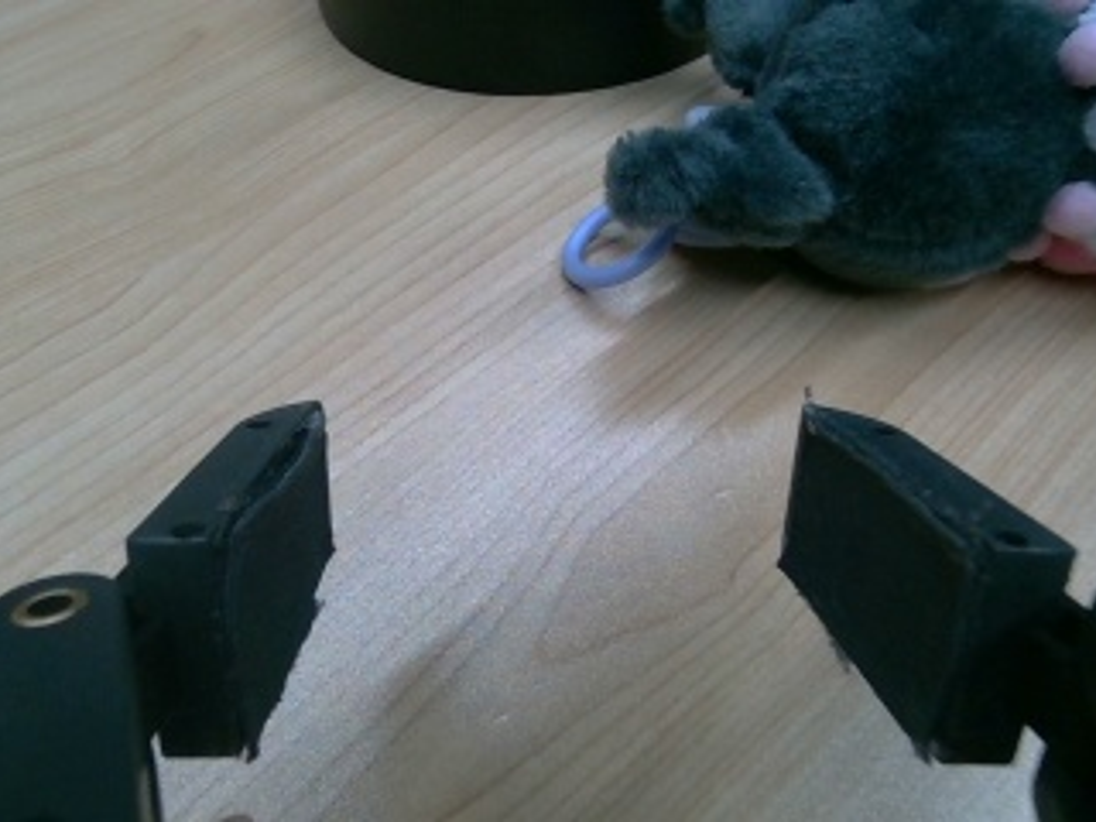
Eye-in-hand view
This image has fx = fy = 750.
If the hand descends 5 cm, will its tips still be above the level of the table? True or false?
False

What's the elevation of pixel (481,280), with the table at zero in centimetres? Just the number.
0.0

